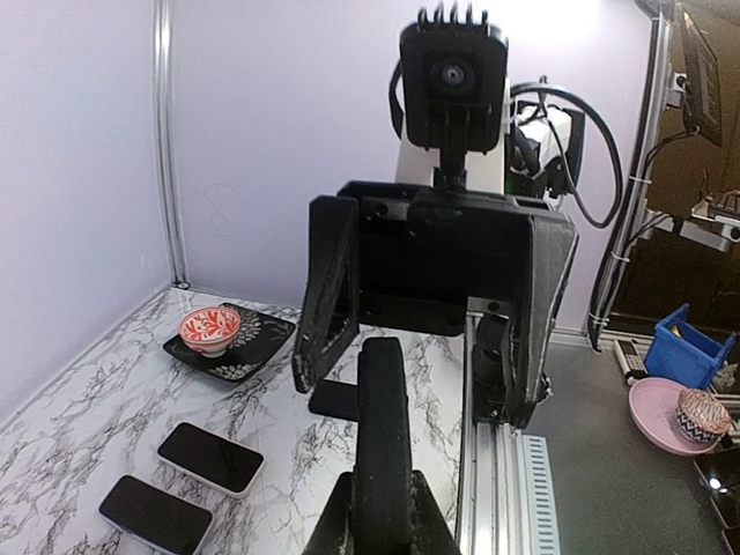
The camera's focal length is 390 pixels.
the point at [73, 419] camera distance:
18.5 inches
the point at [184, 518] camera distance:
14.3 inches
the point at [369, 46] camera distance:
25.2 inches
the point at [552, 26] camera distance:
21.8 inches
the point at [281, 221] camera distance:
32.9 inches
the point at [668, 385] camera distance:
23.3 inches
